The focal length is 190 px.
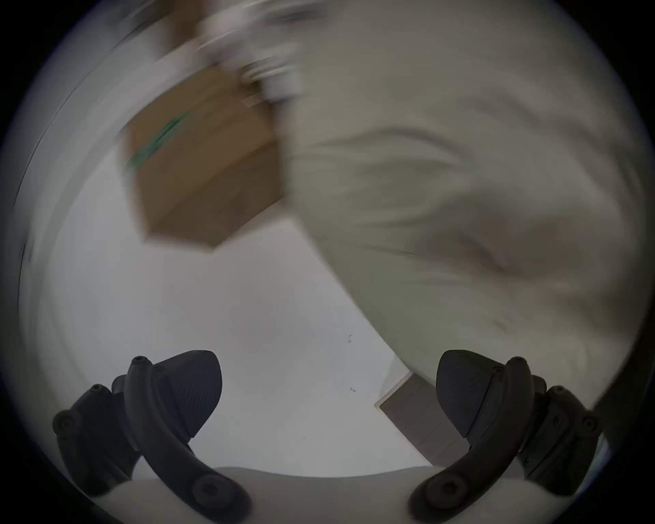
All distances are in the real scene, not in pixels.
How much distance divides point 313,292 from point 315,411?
2.754 ft

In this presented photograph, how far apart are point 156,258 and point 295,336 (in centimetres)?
99.8

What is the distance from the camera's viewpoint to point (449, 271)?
0.295 meters

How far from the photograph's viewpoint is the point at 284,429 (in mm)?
1004

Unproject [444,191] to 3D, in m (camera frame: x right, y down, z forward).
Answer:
(0.134, -0.081, 0.187)

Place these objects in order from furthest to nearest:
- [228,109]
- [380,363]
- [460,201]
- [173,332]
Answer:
[380,363] > [173,332] > [228,109] > [460,201]

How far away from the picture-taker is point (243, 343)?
100.6cm

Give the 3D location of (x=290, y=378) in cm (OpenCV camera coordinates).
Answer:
(-22.6, 71.8, 104.7)

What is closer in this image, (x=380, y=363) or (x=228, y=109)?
(x=228, y=109)

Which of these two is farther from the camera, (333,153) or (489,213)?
(333,153)

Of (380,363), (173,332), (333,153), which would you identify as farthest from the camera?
(380,363)

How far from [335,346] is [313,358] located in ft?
0.493

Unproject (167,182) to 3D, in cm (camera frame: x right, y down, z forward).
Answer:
(-47.8, -23.8, 41.6)

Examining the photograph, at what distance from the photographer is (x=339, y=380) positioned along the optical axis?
3.642 ft

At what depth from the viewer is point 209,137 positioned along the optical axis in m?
0.440

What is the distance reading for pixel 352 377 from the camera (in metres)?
1.128

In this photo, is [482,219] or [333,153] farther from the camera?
[333,153]

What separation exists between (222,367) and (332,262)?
36.47 inches

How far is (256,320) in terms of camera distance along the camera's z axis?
1032 mm

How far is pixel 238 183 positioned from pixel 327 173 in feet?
1.232

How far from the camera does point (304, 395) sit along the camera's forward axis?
1.057m

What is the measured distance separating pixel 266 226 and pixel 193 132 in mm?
676

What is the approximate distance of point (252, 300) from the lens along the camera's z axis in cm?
103.5
